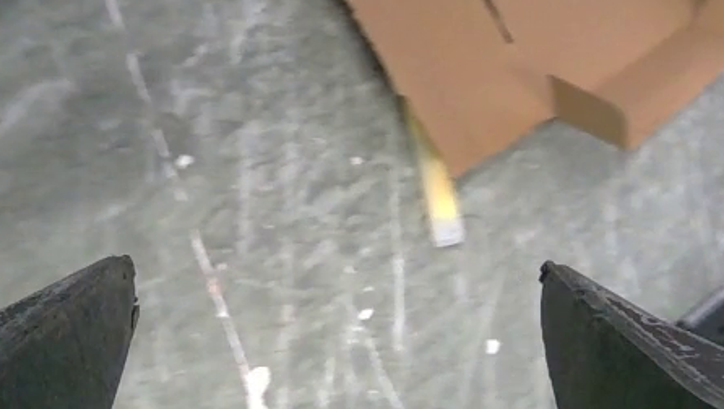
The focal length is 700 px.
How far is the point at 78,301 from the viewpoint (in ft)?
0.395

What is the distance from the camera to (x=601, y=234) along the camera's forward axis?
56.4cm

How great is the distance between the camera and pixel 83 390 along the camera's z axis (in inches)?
4.88

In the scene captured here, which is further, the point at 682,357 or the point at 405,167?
the point at 405,167

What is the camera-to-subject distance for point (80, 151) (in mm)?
350

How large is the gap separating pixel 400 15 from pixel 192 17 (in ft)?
0.437

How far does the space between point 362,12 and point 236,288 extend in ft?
0.589

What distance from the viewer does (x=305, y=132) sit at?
425 mm

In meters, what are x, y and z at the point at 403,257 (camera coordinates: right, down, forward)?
(0.027, 0.034, 0.452)

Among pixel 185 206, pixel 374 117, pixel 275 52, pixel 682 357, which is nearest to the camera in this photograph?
pixel 682 357

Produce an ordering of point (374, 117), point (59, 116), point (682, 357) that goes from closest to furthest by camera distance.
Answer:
1. point (682, 357)
2. point (59, 116)
3. point (374, 117)

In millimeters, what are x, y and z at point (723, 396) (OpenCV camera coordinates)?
(41, 22, 79)

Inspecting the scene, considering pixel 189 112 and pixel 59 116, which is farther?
pixel 189 112

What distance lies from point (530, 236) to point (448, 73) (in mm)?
141

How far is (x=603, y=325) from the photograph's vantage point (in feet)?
0.358

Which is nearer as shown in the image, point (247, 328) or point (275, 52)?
point (247, 328)

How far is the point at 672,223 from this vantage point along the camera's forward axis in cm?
62.2

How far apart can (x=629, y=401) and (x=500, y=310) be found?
0.400 metres

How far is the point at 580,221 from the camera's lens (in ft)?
1.813

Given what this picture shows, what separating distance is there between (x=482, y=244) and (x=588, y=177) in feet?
0.438

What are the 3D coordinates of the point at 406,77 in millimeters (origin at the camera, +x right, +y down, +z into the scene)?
(27, -78, 427)

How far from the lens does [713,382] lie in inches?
3.34

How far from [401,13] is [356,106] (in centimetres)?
6.7
